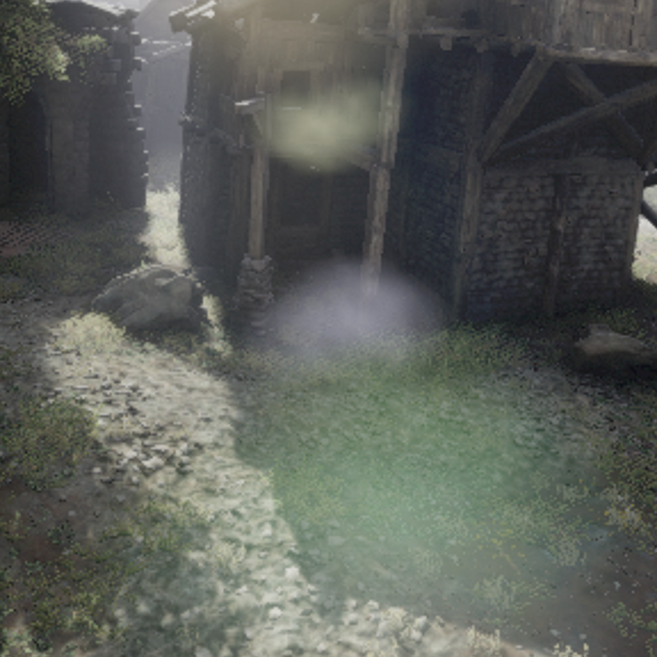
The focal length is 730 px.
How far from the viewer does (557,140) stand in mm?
16906

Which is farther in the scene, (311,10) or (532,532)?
(311,10)

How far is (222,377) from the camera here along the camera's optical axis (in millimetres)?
14025

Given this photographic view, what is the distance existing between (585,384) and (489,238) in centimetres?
405

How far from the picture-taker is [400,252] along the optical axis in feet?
64.4

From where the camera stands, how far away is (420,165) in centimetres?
1829

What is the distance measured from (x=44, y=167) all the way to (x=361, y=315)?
635 inches

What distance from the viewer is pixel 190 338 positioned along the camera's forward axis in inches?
601

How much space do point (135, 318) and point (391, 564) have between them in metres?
7.74

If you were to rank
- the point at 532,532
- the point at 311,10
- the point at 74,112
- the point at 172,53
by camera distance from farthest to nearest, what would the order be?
the point at 172,53, the point at 74,112, the point at 311,10, the point at 532,532

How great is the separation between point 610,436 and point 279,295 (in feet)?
26.7

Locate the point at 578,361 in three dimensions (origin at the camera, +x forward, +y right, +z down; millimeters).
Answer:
(15639, 5279, 594)

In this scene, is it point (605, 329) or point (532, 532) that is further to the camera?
point (605, 329)

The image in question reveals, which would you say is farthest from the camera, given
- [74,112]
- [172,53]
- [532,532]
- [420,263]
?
[172,53]

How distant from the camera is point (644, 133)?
17.7 metres

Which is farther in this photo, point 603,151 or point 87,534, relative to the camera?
point 603,151

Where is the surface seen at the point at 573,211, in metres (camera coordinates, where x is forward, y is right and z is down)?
(17.78, 6.10, -2.98)

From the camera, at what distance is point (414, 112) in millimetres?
18081

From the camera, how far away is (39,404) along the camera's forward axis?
1220 cm

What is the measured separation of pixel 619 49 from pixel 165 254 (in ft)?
41.0

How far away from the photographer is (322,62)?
16640 millimetres

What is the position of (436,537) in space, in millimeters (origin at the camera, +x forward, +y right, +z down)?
(10766, 1523, 2802)

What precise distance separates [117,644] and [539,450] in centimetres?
748
